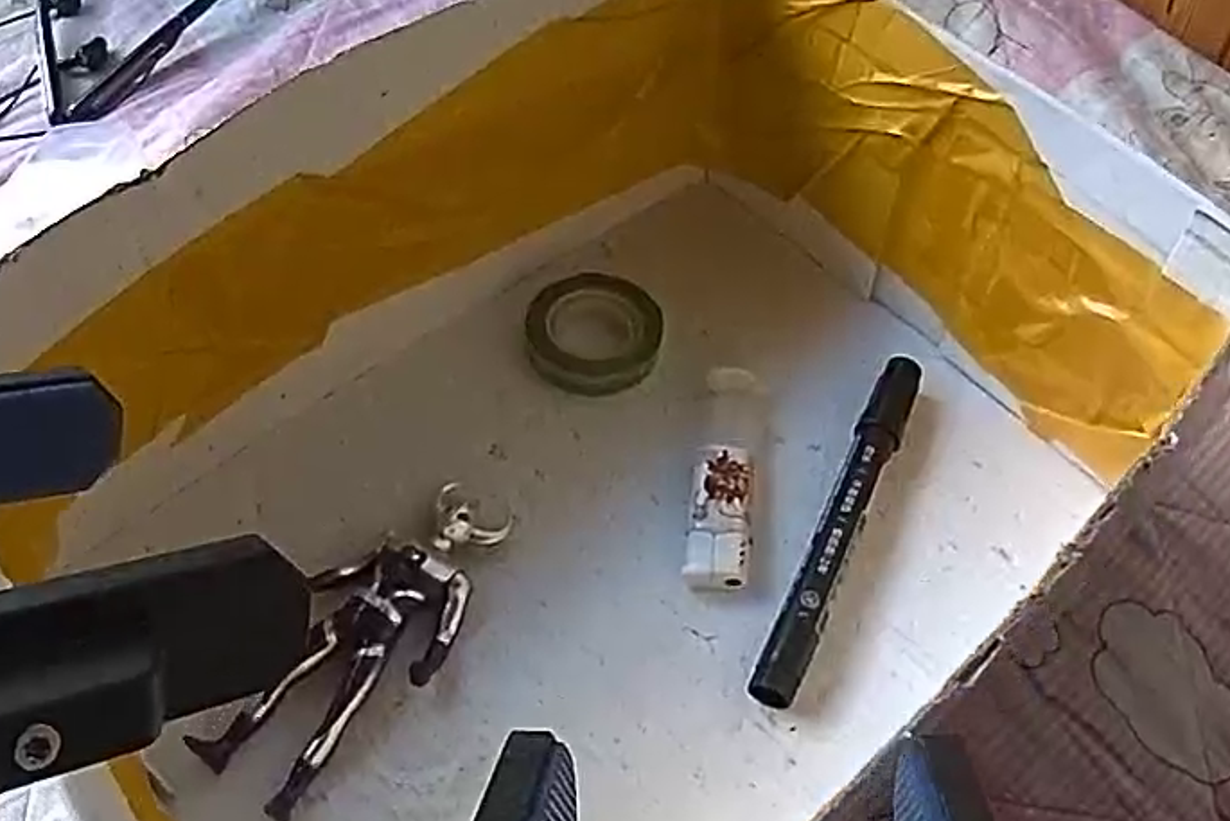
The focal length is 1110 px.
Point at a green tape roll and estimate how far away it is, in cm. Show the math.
Location: (593, 331)
Edge pixels: (523, 335), (663, 335)
Apparent size = 663 - 523 = 140 px
True size ≈ 4.8 cm
Distance from the camera = focal length · true size / apparent size = 1110 · 4.8 / 140 = 38.1 cm
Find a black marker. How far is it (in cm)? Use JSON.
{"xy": [841, 538], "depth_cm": 33.1}
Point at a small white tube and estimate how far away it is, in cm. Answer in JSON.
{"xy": [728, 502], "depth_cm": 33.8}
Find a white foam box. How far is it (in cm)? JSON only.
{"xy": [374, 88], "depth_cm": 29.1}
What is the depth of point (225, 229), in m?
0.281
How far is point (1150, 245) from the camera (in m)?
0.299
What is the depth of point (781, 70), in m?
0.371
